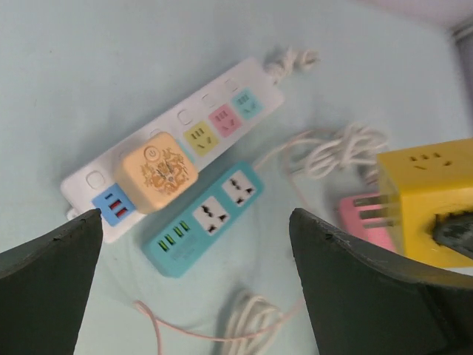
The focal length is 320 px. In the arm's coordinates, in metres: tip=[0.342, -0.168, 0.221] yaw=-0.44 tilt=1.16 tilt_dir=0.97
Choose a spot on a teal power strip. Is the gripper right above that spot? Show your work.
Teal power strip: at (174, 251)
Going straight down, the gripper lands at: (129, 245)
Error right in the image ≈ 0.041 m
Error up in the image ≈ -0.007 m
Image right, in the arm's axes = (cos(yaw), sin(yaw)) = (cos(-0.44), sin(-0.44)) = (0.905, -0.426)
Image up, in the arm's axes = (-sin(yaw), cos(yaw)) = (0.426, 0.905)
Move = error right × image right + error up × image up = 0.041 × (0.905, -0.426) + (-0.007) × (0.426, 0.905) = (0.034, -0.024) m
Goal = tip + move = (0.342, -0.168) + (0.034, -0.024) = (0.376, -0.192) m
Length of the move = √(0.034² + (-0.024)²) = 0.042 m
Lined up (within 0.02 m)? 0.042 ≥ 0.02, so no
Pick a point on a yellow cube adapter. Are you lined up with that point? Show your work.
Yellow cube adapter: at (156, 173)
Going straight down, the gripper lands at: (129, 245)
Error right in the image ≈ 0.008 m
Error up in the image ≈ 0.057 m
Image right, in the arm's axes = (cos(yaw), sin(yaw)) = (cos(-0.44), sin(-0.44)) = (0.905, -0.426)
Image up, in the arm's axes = (-sin(yaw), cos(yaw)) = (0.426, 0.905)
Move = error right × image right + error up × image up = 0.008 × (0.905, -0.426) + 0.057 × (0.426, 0.905) = (0.032, 0.048) m
Goal = tip + move = (0.342, -0.168) + (0.032, 0.048) = (0.374, -0.120) m
Length of the move = √(0.032² + 0.048²) = 0.058 m
Lined up (within 0.02 m)? 0.058 ≥ 0.02, so no
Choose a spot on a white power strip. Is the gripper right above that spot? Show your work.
White power strip: at (208, 121)
Going straight down, the gripper lands at: (129, 245)
Error right in the image ≈ 0.082 m
Error up in the image ≈ 0.145 m
Image right, in the arm's axes = (cos(yaw), sin(yaw)) = (cos(-0.44), sin(-0.44)) = (0.905, -0.426)
Image up, in the arm's axes = (-sin(yaw), cos(yaw)) = (0.426, 0.905)
Move = error right × image right + error up × image up = 0.082 × (0.905, -0.426) + 0.145 × (0.426, 0.905) = (0.136, 0.096) m
Goal = tip + move = (0.342, -0.168) + (0.136, 0.096) = (0.478, -0.072) m
Length of the move = √(0.136² + 0.096²) = 0.166 m
Lined up (within 0.02 m)? 0.166 ≥ 0.02, so no
